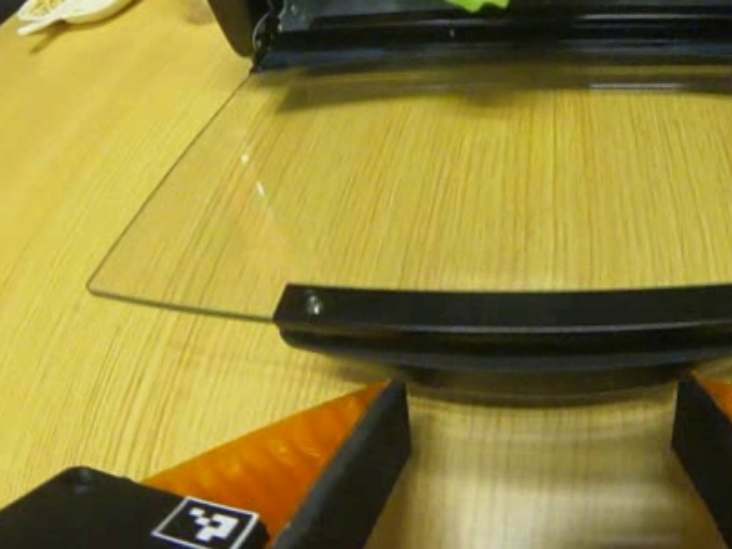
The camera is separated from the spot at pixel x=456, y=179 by 22.9 centimeters.
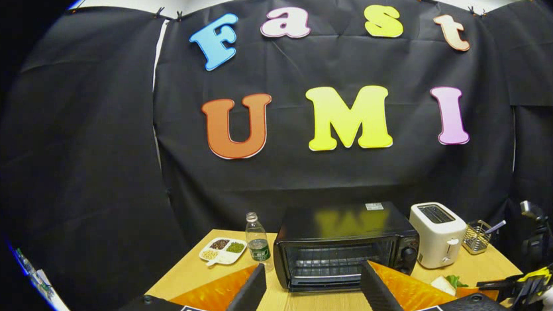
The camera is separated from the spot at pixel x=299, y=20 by 81.7 centimeters.
